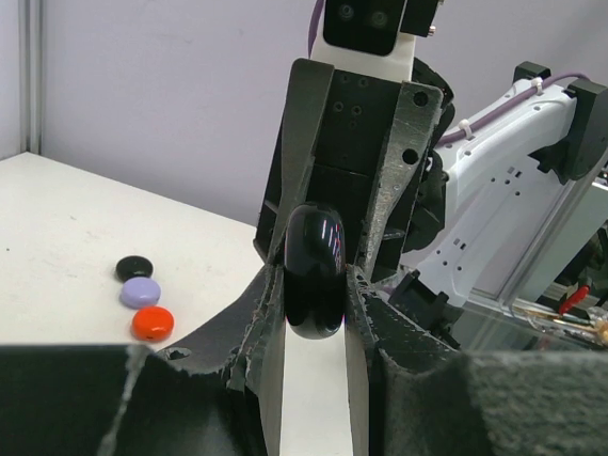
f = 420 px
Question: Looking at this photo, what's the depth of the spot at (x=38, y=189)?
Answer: ~72.4 centimetres

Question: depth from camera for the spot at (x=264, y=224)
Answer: ~22.7 centimetres

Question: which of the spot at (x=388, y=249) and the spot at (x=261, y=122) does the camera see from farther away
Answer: the spot at (x=261, y=122)

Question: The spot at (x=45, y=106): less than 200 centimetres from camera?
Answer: yes

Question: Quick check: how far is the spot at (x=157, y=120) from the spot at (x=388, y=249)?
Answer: ~70.9 centimetres

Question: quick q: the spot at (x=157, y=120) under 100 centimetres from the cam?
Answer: yes

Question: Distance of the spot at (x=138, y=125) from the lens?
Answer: ~81.6 centimetres

